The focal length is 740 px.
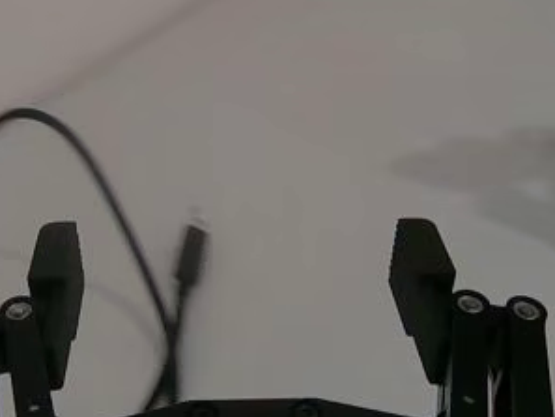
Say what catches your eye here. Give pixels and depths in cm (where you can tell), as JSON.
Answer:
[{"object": "cable", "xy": [114, 204]}, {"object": "plug", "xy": [191, 253], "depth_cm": 34.8}]

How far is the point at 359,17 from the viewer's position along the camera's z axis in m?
0.529

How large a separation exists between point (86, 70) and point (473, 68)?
0.835ft

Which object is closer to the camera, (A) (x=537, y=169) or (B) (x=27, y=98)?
(A) (x=537, y=169)

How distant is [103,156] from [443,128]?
0.634ft

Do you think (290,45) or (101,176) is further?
(290,45)

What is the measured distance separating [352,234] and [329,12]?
24.8 cm

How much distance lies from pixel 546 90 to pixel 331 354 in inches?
8.99

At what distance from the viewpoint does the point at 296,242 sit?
348mm

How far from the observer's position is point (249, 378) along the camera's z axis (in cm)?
29.3

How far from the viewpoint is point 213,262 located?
345 mm

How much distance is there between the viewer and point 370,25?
51.6cm

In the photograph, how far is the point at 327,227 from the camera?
1.161ft

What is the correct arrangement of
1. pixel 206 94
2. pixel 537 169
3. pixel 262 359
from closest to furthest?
pixel 262 359
pixel 537 169
pixel 206 94

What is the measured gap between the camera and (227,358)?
0.302m

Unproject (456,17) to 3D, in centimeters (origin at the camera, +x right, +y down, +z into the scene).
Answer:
(12.4, -13.3, 51.6)

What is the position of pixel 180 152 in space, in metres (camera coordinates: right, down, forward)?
(-0.056, -0.032, 0.417)

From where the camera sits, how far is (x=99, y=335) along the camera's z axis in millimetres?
322
